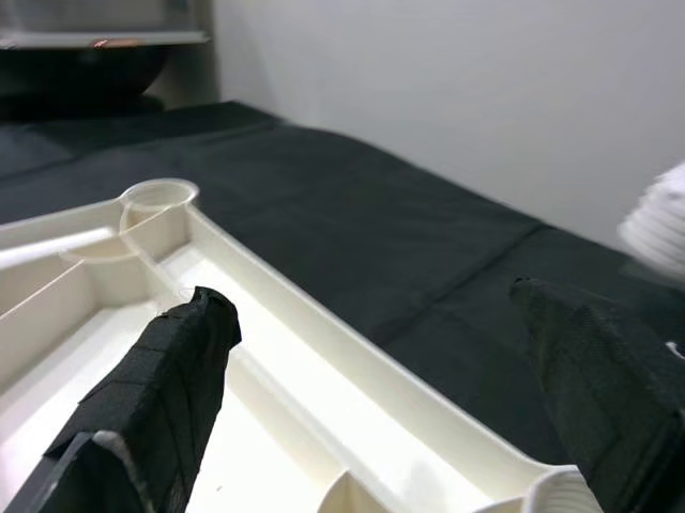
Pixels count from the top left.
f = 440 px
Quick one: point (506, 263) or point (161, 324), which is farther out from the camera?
point (506, 263)
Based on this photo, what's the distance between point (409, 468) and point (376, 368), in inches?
1.9
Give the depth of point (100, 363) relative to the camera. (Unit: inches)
8.6
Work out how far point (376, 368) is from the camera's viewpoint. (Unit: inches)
8.1
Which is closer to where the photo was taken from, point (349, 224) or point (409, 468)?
point (409, 468)
